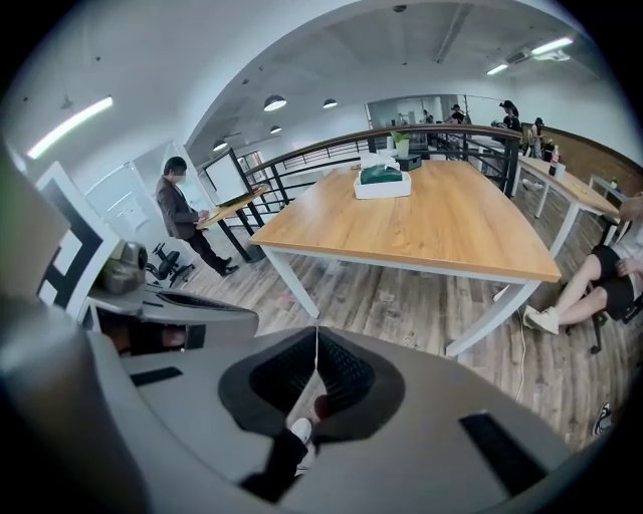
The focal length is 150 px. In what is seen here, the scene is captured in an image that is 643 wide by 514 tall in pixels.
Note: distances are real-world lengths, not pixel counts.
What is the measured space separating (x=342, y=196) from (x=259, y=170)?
1.821 metres

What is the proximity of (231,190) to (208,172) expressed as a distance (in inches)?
12.29

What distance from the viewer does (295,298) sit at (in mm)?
1254

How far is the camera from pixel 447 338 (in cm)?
68.3

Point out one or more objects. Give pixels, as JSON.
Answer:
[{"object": "white shoe", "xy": [298, 430]}]

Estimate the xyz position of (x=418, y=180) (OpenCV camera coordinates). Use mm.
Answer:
(456, -341, 595)

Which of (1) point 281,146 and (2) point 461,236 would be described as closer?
(2) point 461,236

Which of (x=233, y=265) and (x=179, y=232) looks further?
(x=233, y=265)

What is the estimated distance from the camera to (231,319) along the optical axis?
105mm

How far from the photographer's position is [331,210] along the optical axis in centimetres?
58.3

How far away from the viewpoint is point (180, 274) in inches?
85.25

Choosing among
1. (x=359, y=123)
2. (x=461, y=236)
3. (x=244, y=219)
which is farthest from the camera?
(x=359, y=123)

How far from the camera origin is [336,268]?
4.545ft

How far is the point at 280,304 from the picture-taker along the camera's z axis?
1.248 meters

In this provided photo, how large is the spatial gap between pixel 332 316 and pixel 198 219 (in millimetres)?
1686

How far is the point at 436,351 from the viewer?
0.659 m

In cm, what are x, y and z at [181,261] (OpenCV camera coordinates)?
(-266.8, 15.7, 230.7)

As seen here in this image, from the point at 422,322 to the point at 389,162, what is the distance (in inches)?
36.85
